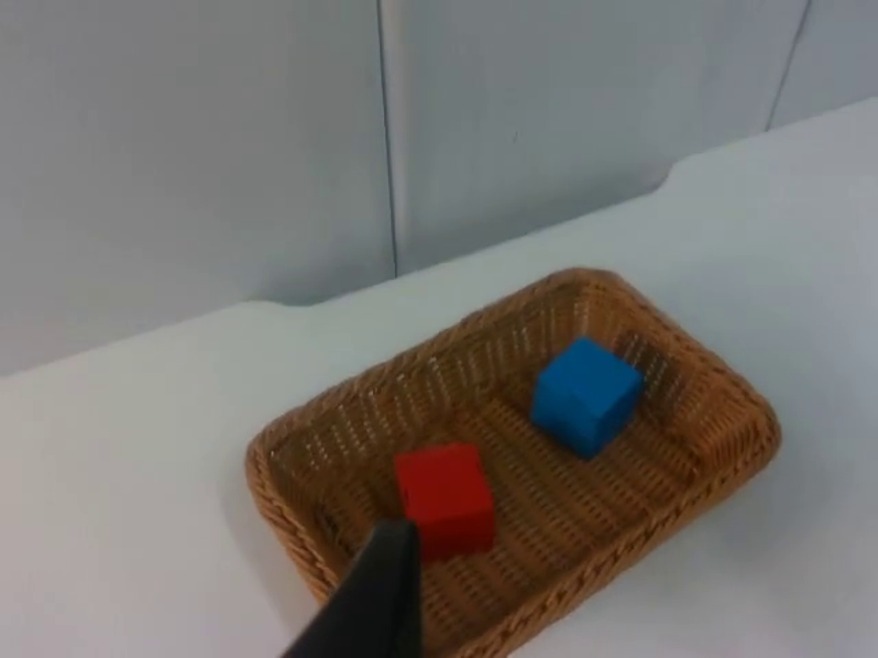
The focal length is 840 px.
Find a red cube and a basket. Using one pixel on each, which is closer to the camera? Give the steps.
Red cube: pixel (446, 498), depth ≈ 48.6 cm
Basket: pixel (714, 468), depth ≈ 53.7 cm
Compare the depths: 48.6 < 53.7
Answer: red cube
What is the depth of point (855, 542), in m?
0.535
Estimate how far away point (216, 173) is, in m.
0.587
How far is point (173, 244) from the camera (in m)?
0.611
